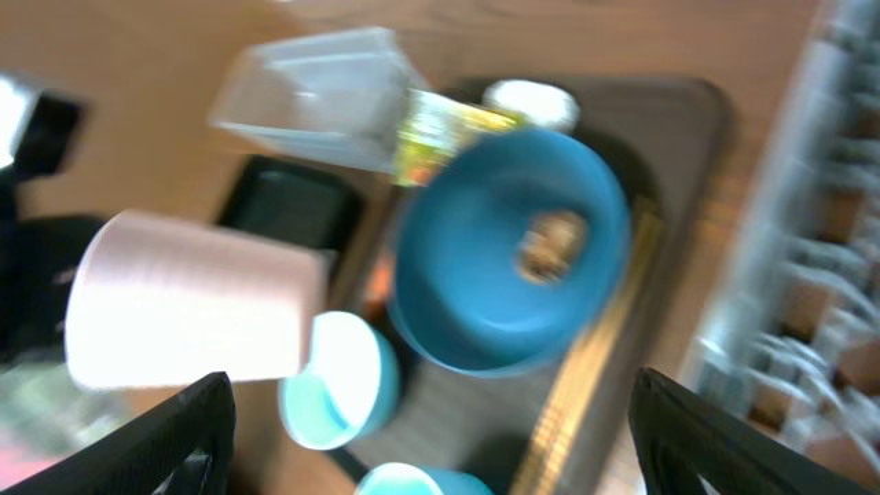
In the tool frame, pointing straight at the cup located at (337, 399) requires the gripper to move down.
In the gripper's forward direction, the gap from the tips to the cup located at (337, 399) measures 0.26 meters.
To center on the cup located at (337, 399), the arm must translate left.
